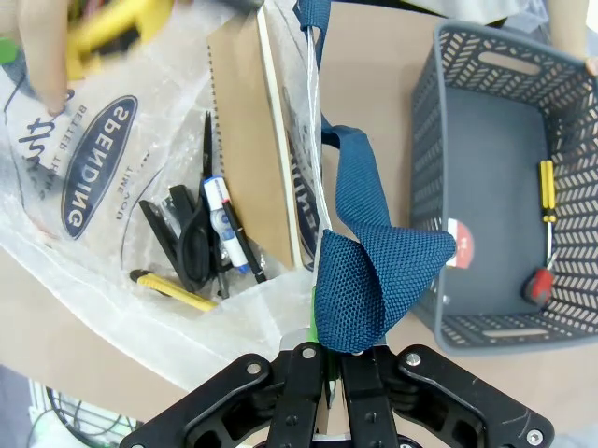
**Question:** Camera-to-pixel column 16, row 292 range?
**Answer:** About 37.8 cm.

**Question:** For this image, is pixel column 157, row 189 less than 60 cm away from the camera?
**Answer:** Yes.

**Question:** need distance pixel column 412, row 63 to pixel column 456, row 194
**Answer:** About 18.1 cm.

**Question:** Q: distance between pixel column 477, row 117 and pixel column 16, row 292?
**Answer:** About 70.6 cm.

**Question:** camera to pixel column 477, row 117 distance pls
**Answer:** About 38.4 cm.

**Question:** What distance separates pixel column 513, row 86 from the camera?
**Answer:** About 34.6 cm.

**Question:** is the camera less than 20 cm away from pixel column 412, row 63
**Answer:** No.

